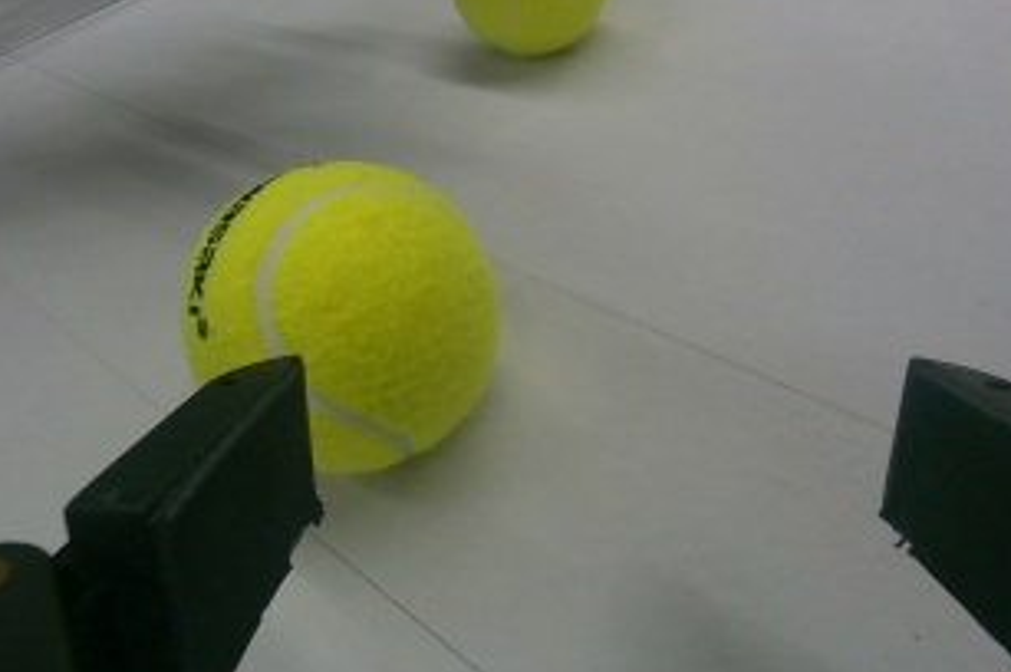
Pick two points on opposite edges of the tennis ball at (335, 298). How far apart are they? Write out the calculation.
Physical size ≈ 6.3 cm
Endpoints: (222, 213), (475, 403)
Size in pixels = √((475 - 222)² + (403 - 213)²) = 316 px
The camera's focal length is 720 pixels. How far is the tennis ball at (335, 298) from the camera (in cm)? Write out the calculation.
Depth = focal length · physical size / size in pixels = 720 · 6.3 / 316 = 14.4 cm
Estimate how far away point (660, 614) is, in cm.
13.9
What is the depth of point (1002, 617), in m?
0.076
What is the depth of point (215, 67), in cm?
34.1
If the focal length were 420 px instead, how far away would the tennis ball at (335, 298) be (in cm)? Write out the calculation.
Depth = focal length · physical size / size in pixels = 420 · 6.3 / 316 = 8.4 cm
